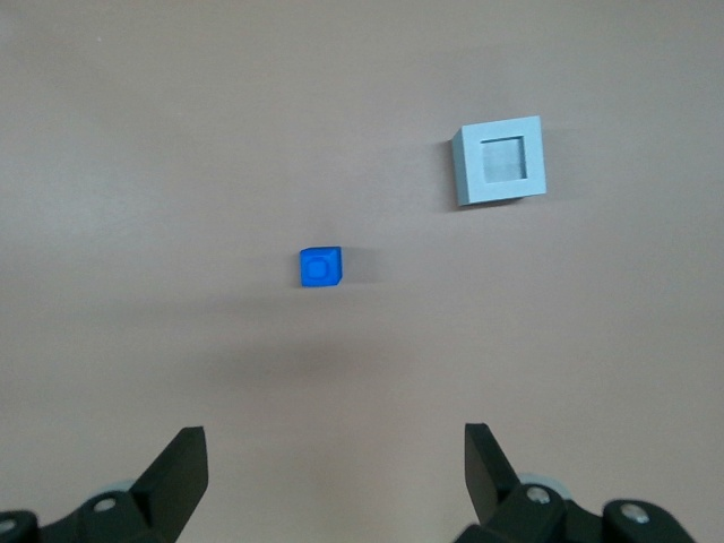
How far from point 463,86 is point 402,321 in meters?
0.328

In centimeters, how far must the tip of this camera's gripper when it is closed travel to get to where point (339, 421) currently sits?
50.2

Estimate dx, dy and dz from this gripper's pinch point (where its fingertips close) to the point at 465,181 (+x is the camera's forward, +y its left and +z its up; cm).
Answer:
(36.8, -12.8, 16.2)

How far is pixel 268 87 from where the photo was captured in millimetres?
586

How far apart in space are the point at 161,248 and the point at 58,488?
0.406 metres

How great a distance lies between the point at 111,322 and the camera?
626mm

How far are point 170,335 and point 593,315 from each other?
0.598 meters

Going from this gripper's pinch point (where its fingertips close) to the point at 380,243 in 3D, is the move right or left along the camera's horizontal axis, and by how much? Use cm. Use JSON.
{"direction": "right", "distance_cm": 2.8}

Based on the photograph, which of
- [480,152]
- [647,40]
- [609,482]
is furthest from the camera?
[609,482]

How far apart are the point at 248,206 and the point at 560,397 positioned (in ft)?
1.688

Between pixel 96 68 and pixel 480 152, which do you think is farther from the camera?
pixel 96 68

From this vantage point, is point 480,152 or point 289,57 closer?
point 480,152

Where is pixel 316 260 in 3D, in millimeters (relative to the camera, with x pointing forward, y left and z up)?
(533, 62, 14)

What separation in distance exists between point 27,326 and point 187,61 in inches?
17.57

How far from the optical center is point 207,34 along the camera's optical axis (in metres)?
0.581

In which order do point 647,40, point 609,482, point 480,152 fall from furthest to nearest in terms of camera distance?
point 609,482, point 647,40, point 480,152

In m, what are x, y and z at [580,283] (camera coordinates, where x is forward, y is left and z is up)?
(0.598, -0.295, -0.015)

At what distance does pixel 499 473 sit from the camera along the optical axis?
106mm

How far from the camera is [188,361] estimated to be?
2.059 feet

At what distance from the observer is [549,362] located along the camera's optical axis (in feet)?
2.001

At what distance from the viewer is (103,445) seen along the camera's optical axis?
646 mm

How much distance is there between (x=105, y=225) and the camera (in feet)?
2.007

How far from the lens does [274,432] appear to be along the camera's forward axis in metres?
0.634

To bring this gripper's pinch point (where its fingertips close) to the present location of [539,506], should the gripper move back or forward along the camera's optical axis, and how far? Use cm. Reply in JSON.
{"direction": "back", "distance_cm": 6.4}

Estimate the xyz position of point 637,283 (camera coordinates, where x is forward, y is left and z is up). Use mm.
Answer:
(595, -372, -15)

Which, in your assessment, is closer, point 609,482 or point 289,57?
point 289,57

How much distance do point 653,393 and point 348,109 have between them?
0.580 meters
